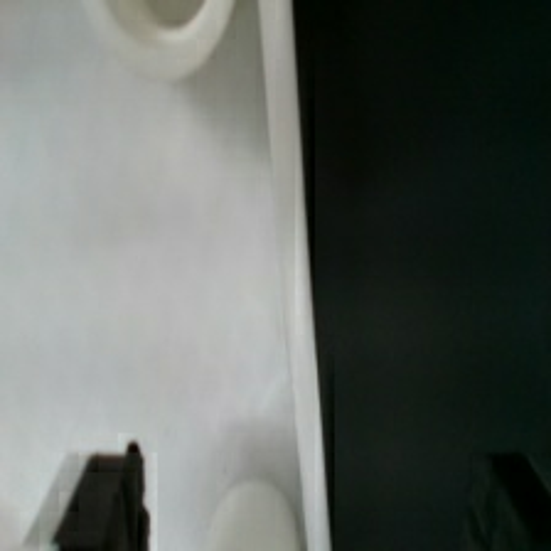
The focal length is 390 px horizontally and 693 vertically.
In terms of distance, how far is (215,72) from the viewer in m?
0.102

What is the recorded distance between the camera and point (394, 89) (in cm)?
10.8

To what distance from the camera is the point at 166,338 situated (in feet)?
0.383

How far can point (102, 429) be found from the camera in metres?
0.122

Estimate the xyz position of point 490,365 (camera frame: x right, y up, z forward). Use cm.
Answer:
(7.0, -1.8, 13.0)

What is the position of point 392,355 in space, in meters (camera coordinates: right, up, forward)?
(0.037, -0.015, 0.126)

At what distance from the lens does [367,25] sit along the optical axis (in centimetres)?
10.4

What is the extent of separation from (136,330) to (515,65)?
11.6cm

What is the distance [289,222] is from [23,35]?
0.073 metres

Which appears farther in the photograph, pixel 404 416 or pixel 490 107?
pixel 404 416

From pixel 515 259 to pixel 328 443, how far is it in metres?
0.068

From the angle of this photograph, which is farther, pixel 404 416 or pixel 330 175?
pixel 404 416

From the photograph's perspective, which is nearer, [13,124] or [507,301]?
[13,124]

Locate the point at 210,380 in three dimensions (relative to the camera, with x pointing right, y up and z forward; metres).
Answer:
(-0.022, -0.019, 0.121)

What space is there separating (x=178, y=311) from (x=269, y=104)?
43 millimetres

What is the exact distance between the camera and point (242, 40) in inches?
3.99

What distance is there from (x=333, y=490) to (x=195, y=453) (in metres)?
0.048

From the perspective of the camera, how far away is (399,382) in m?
0.128

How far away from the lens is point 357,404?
12.9 centimetres

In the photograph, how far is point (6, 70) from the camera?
0.098 meters

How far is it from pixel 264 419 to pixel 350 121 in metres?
0.059
